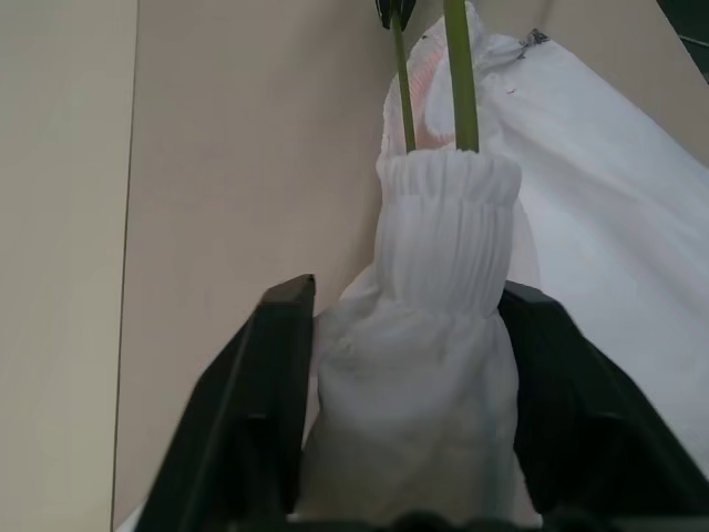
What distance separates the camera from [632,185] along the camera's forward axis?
226mm

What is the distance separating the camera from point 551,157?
0.775 ft

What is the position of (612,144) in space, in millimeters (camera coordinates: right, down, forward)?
(140, -66, 234)

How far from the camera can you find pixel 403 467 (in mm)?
66

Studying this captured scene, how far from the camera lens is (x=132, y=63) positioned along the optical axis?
0.35 meters

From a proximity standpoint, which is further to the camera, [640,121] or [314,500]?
[640,121]

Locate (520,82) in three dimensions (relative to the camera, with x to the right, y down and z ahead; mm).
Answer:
(97, -107, 251)

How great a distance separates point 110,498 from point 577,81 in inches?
13.38

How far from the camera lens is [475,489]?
68 millimetres

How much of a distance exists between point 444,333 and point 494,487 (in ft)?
0.09

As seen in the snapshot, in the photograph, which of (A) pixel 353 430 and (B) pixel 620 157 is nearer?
(A) pixel 353 430

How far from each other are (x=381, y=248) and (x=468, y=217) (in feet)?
0.05

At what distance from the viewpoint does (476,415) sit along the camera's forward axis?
0.07 m

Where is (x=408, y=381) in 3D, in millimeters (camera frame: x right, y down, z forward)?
(8, 18, 67)

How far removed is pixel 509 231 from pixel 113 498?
246 millimetres

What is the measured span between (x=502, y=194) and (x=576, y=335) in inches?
0.98

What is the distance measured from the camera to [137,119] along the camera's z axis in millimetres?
323

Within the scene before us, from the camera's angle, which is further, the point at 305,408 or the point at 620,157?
the point at 620,157

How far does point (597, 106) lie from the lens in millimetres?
241

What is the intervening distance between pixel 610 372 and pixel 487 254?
0.03 meters

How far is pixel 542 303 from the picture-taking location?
72mm
